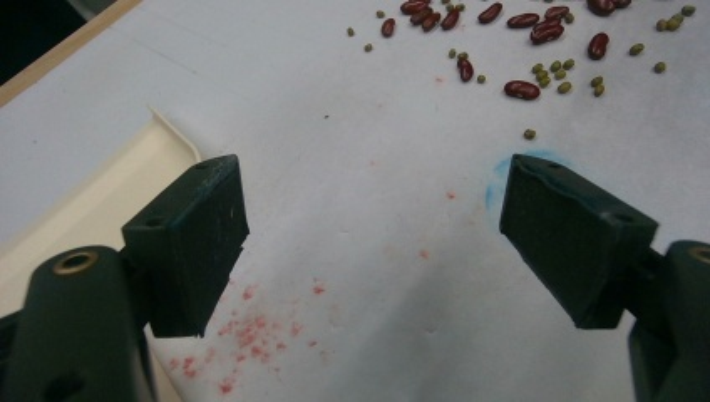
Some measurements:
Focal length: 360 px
please estimate depth for the surface at (x=139, y=104)
Give it in inches. Answer: 10.1 inches
please estimate depth for the surface at (x=593, y=345)
Give it in inches. Answer: 4.7 inches
please estimate depth for the surface at (x=131, y=121)
Give it in inches. Answer: 9.8 inches
please estimate depth for the surface at (x=252, y=32)
Give it in inches. Answer: 10.5 inches
